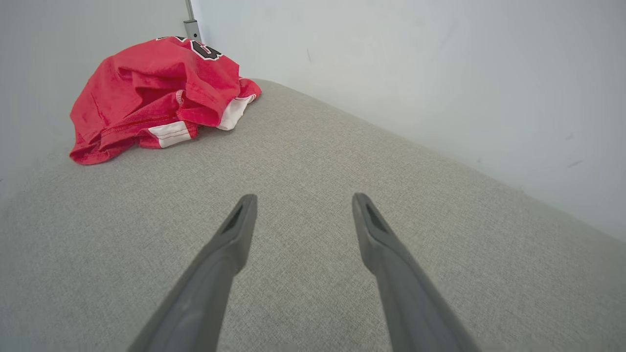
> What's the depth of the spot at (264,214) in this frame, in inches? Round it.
~9 inches
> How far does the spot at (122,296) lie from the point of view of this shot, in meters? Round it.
~0.18 meters
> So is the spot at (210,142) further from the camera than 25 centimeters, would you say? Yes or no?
yes
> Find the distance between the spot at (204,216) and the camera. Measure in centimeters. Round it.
~23 centimeters
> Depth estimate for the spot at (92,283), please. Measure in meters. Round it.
~0.19 meters
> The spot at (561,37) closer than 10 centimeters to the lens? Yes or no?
no
